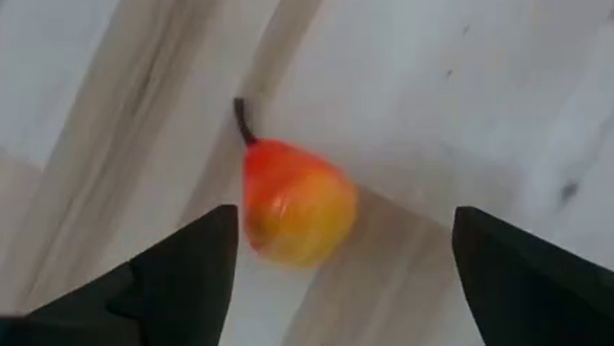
Q: My fingers vs the small red-orange toy fruit: how far apart, left to right (mm)?
A: 12 mm to the left
Q: Tell me how much farther the gripper must advance to line up with the small red-orange toy fruit. (Unit: mm)
A: around 12 mm
